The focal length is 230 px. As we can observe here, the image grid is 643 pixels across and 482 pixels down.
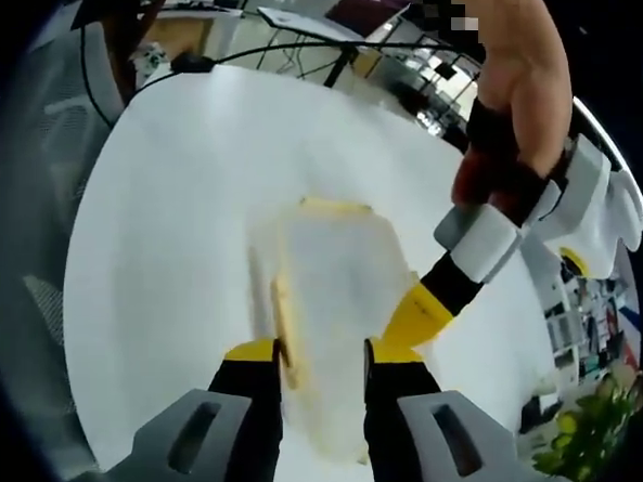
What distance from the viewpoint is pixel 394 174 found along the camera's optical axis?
39.5cm

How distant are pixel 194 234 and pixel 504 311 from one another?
1.870 feet

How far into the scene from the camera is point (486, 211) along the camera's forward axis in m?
0.081

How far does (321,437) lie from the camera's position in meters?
0.138

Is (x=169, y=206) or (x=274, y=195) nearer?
(x=169, y=206)

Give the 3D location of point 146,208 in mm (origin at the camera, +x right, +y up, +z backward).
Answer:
(-165, 31, -170)

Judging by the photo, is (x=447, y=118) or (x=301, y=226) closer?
(x=301, y=226)

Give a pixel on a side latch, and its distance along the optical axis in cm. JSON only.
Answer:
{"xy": [283, 324], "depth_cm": 18.0}

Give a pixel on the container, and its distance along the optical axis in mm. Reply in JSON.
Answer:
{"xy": [341, 291], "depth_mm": 221}

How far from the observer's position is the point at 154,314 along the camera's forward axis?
0.442ft

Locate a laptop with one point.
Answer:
(373, 1)

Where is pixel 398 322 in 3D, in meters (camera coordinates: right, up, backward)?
(0.041, -0.043, -0.111)

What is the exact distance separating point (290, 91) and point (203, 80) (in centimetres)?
18.5

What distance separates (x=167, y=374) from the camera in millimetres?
117

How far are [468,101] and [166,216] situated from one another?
19.659ft

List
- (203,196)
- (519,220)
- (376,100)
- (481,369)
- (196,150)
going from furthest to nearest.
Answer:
(376,100) > (481,369) > (196,150) > (203,196) > (519,220)

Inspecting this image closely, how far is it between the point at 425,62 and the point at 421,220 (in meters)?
5.707

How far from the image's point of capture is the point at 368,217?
0.297m

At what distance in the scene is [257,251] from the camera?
20.3 cm

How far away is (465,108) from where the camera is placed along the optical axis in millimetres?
3889
